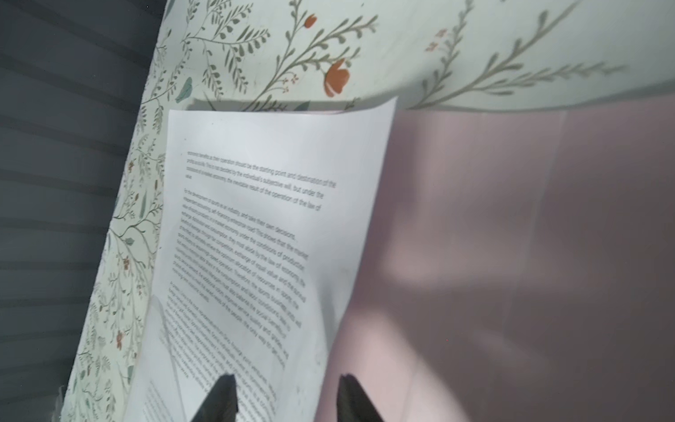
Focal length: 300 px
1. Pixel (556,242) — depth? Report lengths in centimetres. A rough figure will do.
Pixel (556,242) sits about 10 cm away.
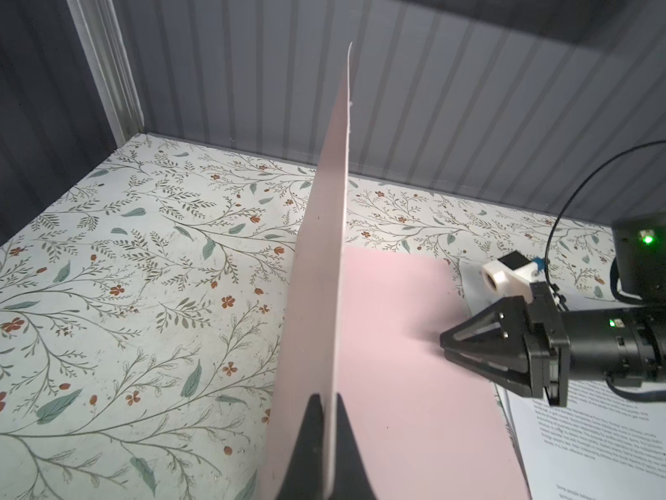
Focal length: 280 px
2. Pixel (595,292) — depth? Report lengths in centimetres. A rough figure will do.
Pixel (595,292) sits about 49 cm away.
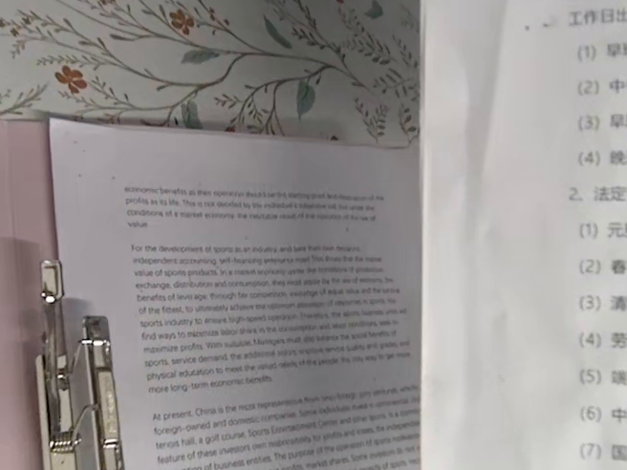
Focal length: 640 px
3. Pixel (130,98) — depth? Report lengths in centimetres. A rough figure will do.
Pixel (130,98) sits about 33 cm away.
